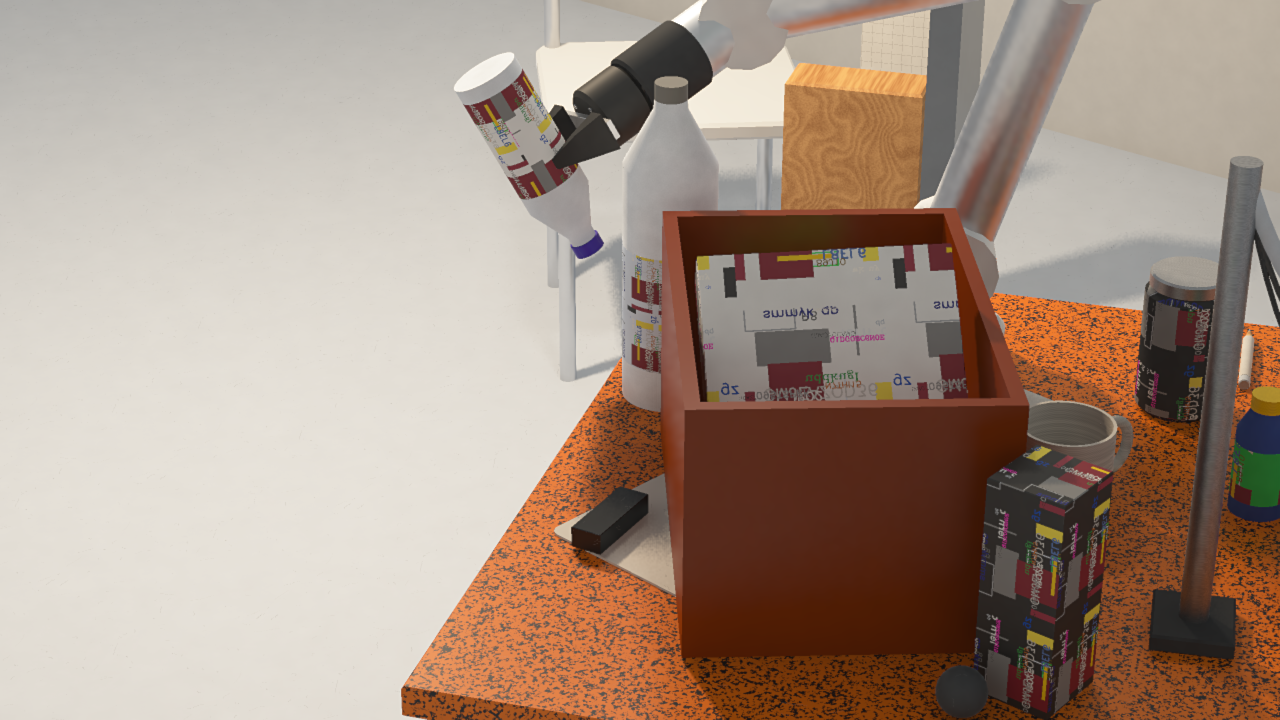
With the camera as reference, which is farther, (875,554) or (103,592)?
(103,592)

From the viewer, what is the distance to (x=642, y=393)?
7.864 feet

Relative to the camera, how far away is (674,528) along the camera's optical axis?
6.916ft

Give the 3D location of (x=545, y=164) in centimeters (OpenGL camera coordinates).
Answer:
(-8.9, 18.4, -241.3)

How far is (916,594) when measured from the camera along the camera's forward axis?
6.562ft

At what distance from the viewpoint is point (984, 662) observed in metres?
1.965

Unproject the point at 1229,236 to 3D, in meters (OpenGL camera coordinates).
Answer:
(0.436, 0.091, -1.897)

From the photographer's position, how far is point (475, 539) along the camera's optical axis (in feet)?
12.678

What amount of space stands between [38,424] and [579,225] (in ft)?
6.502

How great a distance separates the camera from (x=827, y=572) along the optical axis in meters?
1.988

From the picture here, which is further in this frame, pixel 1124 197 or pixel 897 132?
pixel 1124 197

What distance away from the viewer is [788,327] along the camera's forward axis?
2050mm

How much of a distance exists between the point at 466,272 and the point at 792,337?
2.729m

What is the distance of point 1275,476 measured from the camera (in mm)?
2199

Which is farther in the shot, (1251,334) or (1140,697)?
(1251,334)

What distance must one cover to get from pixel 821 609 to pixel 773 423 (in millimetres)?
170

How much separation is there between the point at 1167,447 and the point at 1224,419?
381 mm
